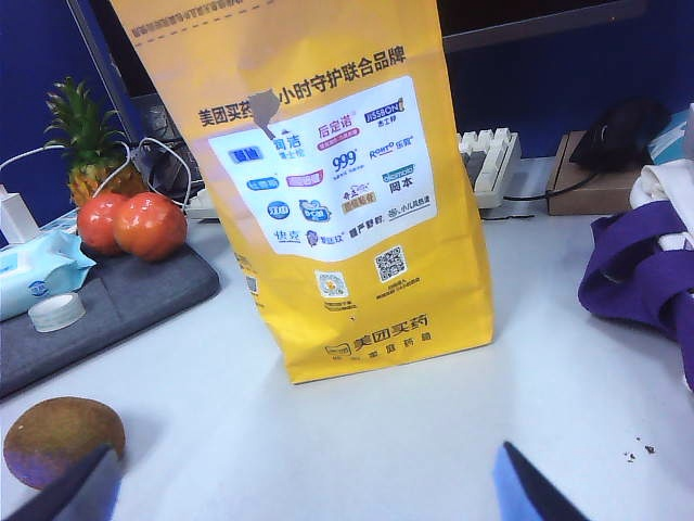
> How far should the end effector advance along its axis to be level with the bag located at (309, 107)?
187 millimeters.
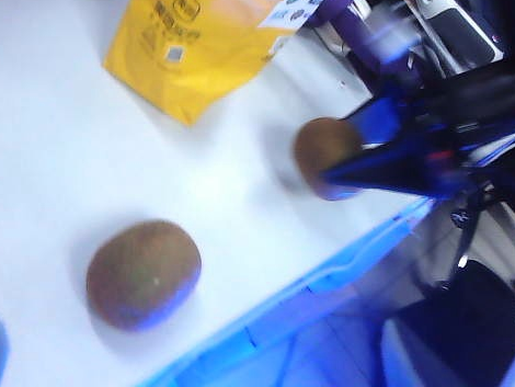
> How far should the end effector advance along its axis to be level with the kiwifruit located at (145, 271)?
143 millimeters.
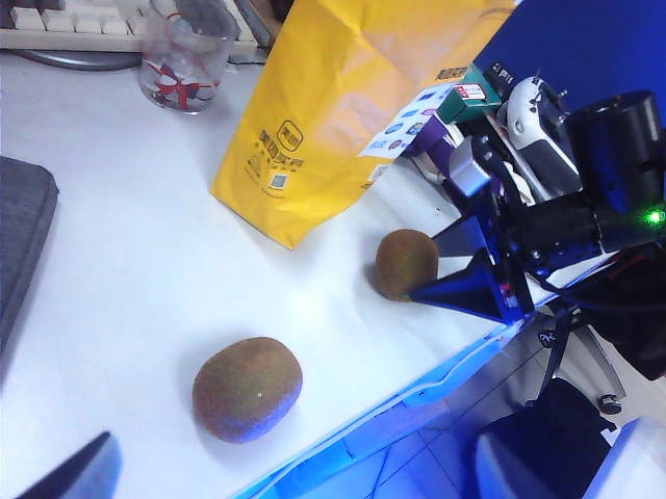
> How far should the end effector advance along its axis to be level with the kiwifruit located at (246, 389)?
141 millimeters.
